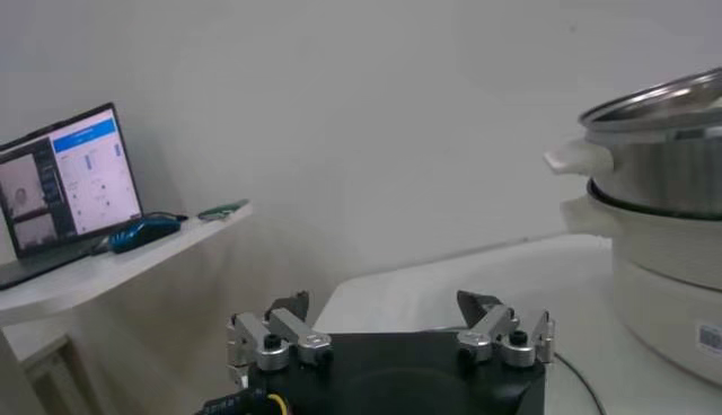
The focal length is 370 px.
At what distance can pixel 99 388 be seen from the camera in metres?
1.04

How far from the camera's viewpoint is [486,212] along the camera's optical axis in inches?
26.50

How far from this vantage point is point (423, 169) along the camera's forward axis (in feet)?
2.23

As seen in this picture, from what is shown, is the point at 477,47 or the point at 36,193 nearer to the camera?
the point at 477,47

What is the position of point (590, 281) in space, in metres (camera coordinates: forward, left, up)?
(0.484, -0.298, -0.093)

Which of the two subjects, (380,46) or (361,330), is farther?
(380,46)

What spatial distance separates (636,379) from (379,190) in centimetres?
47.9

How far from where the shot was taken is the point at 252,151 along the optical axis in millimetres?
747

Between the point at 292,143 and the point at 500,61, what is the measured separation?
0.40 m

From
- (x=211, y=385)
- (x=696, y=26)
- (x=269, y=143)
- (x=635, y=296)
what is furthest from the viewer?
(x=211, y=385)

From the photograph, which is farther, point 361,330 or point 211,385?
point 211,385

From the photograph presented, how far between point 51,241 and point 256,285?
17.28 inches

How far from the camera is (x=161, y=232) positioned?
1.748 feet

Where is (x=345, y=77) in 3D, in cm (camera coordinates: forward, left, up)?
(66.6, 3.4, 24.0)

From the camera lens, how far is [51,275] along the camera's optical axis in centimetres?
50.6

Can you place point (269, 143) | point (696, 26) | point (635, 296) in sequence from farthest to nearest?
point (269, 143)
point (696, 26)
point (635, 296)

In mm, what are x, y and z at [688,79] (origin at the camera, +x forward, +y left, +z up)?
(411, -363, 147)

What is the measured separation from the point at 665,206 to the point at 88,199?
2.996 feet

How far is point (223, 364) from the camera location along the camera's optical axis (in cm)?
91.1

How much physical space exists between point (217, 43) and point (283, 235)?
396mm

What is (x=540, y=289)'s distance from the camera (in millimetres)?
505

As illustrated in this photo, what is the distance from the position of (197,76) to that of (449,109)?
19.51 inches

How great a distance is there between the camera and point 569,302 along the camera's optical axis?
1.491ft
